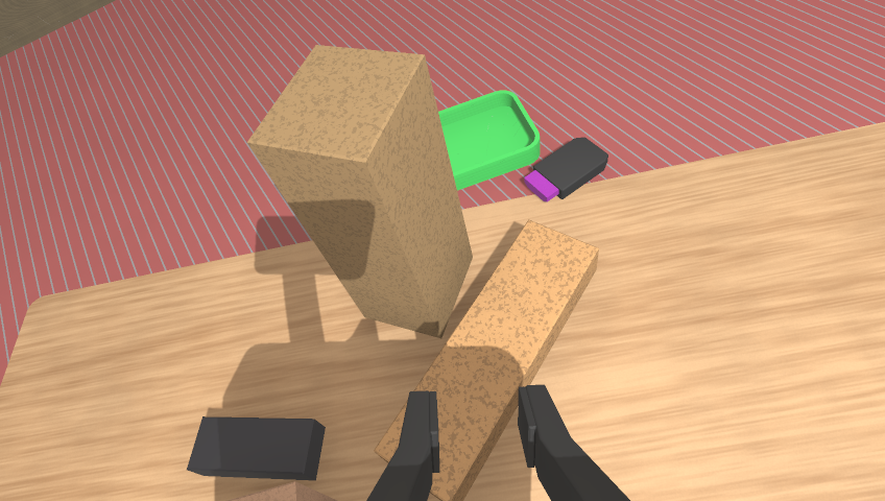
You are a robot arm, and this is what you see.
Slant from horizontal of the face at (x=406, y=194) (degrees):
90
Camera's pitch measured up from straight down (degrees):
35
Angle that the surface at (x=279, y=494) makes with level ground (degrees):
1
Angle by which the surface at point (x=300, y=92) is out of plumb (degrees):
90
